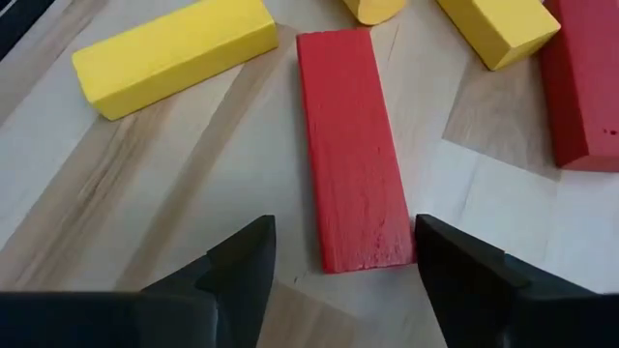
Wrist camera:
How far is the red block at pixel column 578, row 56 from where the fingertips are? (in cm) No need to be exact. Leave out the unit. Answer: 11
The yellow block at pixel column 156, row 59: still ahead of the fingertips after they advance 1 cm in the direction they face? Answer: Yes.
In the gripper's frame of reference, is the yellow block at pixel column 156, row 59 up or down from the jaws' axis, and how much? (in cm) No need to be exact. Leave out the unit. Use signs: + is down. Answer: -6
